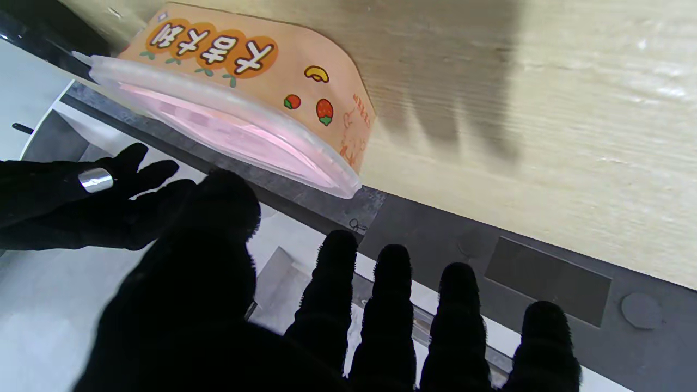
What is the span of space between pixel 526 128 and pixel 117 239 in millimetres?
310

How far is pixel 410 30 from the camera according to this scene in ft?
0.406

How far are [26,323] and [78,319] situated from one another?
0.469 ft

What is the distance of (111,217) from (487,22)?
0.298 meters

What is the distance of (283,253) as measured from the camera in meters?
0.455

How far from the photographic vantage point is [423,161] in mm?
249

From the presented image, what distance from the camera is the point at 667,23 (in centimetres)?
8.5

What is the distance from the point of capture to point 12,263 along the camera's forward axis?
642 millimetres

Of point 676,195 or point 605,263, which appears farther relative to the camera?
point 605,263

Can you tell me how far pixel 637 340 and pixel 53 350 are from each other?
840 mm

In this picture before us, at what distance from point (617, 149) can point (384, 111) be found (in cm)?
12.4

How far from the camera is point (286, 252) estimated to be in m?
0.456

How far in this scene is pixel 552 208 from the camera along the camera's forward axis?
23.3 cm

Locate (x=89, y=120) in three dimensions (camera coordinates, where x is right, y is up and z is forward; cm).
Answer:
(-69.5, 20.5, 76.6)

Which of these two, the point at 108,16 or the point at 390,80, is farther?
the point at 108,16

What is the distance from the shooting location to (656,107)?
113mm

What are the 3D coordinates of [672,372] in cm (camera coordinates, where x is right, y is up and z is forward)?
(30.7, -16.8, 27.9)

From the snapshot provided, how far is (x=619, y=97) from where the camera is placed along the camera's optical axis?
0.378 feet

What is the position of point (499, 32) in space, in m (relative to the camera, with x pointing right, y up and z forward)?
(0.053, 0.062, 0.110)

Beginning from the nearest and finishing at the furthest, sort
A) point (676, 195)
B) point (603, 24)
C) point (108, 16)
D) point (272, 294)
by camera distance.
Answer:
point (603, 24) → point (676, 195) → point (108, 16) → point (272, 294)

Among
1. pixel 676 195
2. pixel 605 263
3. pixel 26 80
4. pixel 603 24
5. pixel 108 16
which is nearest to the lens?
pixel 603 24

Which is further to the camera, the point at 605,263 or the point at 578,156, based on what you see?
the point at 605,263

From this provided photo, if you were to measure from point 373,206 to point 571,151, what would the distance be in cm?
30.1
